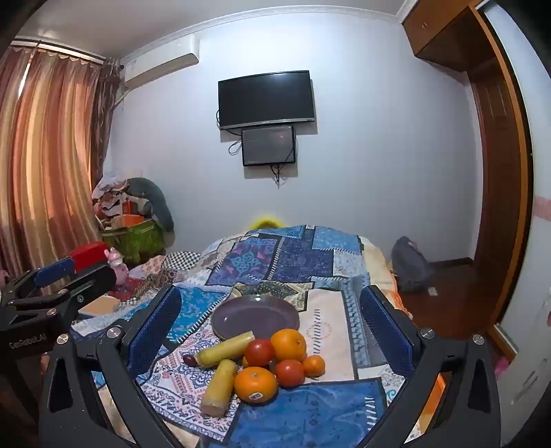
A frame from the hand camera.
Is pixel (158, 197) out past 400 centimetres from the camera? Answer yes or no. No
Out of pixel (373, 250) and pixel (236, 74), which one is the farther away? Pixel (236, 74)
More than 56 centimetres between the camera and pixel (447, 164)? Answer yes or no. Yes
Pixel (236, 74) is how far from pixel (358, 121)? 106 centimetres
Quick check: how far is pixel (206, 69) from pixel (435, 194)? 227 centimetres
